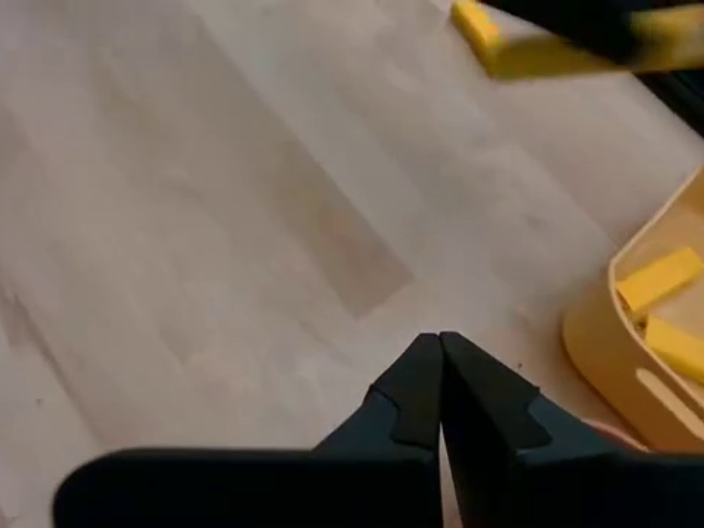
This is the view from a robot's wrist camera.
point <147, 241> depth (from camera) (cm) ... 29
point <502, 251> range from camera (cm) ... 31
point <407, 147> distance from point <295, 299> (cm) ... 14
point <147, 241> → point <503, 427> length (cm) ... 27
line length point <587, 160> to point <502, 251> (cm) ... 12
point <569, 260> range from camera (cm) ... 31
